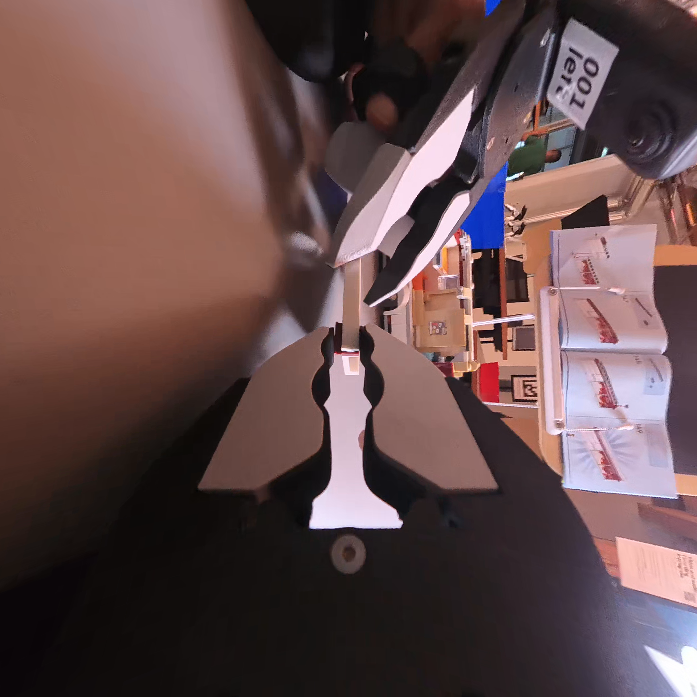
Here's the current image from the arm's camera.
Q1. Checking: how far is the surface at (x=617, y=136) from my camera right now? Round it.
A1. 14 cm.

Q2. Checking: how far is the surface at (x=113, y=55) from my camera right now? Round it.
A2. 8 cm.

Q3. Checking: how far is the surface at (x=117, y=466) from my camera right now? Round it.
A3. 8 cm.

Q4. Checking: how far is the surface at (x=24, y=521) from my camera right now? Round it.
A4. 6 cm.

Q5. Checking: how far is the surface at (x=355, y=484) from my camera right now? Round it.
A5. 20 cm.

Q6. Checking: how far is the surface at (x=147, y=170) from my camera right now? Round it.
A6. 9 cm.

